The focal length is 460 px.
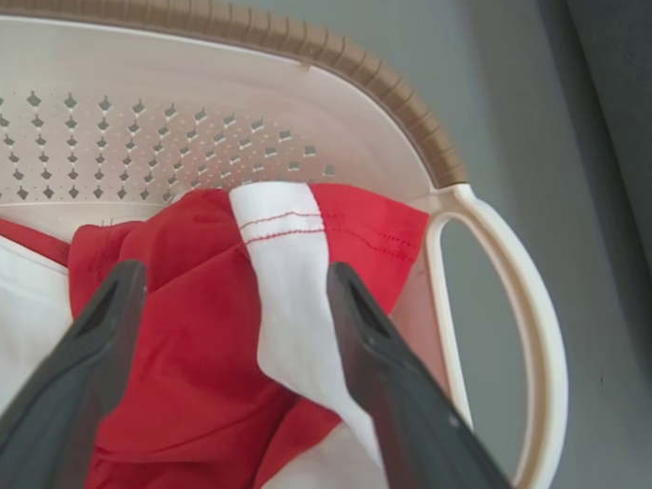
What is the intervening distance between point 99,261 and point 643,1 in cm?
42.7

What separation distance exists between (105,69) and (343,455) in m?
0.150

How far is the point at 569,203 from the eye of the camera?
0.459m

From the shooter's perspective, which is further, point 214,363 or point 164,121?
point 164,121

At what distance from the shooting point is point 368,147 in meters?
0.180

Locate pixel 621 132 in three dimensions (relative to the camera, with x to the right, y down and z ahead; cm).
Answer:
(23.6, -9.1, 41.6)

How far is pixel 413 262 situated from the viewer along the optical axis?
167mm

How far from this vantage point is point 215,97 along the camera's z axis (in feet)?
0.570

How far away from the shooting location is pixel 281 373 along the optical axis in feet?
0.442

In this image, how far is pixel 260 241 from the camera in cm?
13.0

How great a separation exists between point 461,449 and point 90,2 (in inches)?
5.58

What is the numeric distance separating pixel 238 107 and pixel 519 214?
31.3 cm

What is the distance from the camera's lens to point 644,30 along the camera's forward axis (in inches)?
15.07

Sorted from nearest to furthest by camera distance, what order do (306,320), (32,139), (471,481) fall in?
(471,481), (306,320), (32,139)

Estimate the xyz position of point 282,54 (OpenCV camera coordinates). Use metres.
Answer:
(-0.014, -0.065, 0.156)

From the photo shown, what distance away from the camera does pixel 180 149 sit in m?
0.206

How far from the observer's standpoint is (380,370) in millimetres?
80

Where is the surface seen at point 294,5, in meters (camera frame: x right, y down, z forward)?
(-0.022, -0.173, 0.333)

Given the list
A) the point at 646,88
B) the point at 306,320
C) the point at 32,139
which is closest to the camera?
the point at 306,320

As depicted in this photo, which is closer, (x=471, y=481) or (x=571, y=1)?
(x=471, y=481)

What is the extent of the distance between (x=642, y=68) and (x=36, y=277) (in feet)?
1.457

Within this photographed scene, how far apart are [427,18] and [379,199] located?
306mm

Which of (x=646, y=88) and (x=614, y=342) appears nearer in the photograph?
(x=646, y=88)
